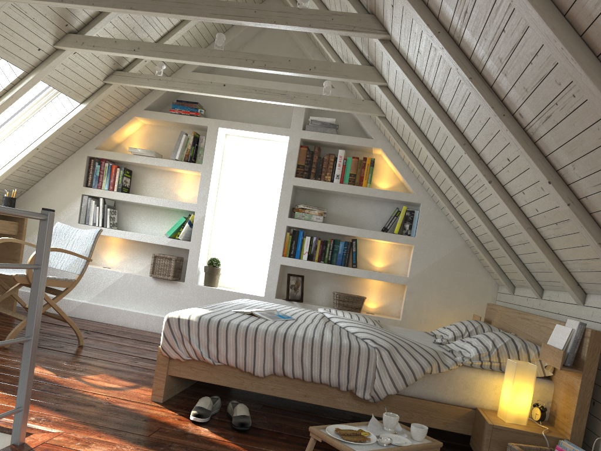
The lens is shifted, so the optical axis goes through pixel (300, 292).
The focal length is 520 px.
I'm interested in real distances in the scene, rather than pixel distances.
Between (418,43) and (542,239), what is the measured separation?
1.02 meters

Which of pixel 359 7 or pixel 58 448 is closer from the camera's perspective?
pixel 58 448

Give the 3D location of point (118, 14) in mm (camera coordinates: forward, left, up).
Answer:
(3302, 1166, 1775)

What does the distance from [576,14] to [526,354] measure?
1.54 m

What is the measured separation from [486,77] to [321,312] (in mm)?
1904

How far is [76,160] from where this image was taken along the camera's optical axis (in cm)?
447

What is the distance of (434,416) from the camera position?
7.67 ft

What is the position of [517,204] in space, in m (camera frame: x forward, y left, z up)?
(2.36, -0.99, 0.40)

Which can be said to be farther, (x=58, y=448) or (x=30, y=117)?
(x=30, y=117)

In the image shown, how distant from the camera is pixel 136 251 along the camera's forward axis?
15.2ft

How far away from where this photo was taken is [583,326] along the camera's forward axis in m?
2.03

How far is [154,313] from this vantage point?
442cm

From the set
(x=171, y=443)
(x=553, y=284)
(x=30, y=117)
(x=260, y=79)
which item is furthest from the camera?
(x=260, y=79)

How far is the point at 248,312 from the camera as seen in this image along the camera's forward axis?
9.04 ft

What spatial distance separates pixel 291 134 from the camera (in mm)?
4199

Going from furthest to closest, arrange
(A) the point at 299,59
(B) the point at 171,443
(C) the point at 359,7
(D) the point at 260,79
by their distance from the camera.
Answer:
(D) the point at 260,79, (A) the point at 299,59, (C) the point at 359,7, (B) the point at 171,443

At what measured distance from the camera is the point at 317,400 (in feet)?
7.91

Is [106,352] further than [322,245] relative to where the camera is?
No

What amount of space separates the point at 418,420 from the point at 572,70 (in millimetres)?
1580

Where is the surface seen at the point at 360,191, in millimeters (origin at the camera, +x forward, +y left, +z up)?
(4132, -482, 812)

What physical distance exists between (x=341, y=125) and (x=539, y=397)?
287cm

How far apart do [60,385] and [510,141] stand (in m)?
2.27

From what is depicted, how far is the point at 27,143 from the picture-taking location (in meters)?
4.00
